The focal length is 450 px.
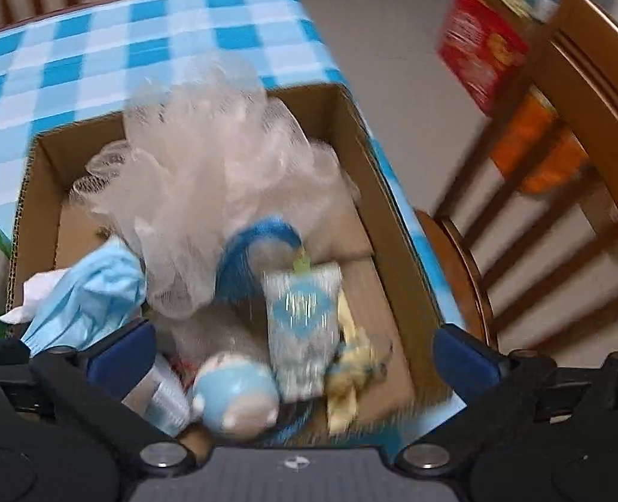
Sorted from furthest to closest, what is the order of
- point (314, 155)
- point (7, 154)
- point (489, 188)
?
point (489, 188), point (7, 154), point (314, 155)

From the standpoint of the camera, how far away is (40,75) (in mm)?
448

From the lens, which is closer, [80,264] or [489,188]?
[80,264]

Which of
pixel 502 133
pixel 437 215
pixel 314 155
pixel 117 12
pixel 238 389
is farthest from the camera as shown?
pixel 437 215

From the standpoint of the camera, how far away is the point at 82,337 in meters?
0.219

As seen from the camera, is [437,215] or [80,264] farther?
[437,215]

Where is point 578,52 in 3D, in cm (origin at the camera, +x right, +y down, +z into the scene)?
(35.4, -25.0, 46.0)

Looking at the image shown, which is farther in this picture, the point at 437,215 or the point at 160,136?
the point at 437,215

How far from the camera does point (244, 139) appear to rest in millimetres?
239

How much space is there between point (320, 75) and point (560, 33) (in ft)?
1.109

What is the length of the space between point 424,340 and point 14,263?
26.7 cm

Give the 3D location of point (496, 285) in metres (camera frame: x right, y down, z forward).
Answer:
(0.315, 0.060, 0.705)

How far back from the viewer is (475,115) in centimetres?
161.2

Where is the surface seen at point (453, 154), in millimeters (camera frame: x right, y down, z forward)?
(514, -335, 1495)

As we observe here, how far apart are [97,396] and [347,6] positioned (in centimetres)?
226.0

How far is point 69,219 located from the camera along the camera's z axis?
1.092 ft

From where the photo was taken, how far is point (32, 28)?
0.505 meters

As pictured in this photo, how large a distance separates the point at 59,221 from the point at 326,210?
0.750 feet

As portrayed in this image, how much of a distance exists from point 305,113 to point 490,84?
1449mm

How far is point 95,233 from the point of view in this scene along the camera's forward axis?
12.96 inches

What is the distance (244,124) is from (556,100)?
474 millimetres

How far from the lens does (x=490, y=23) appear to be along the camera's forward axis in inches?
55.78

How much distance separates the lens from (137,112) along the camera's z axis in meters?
0.268
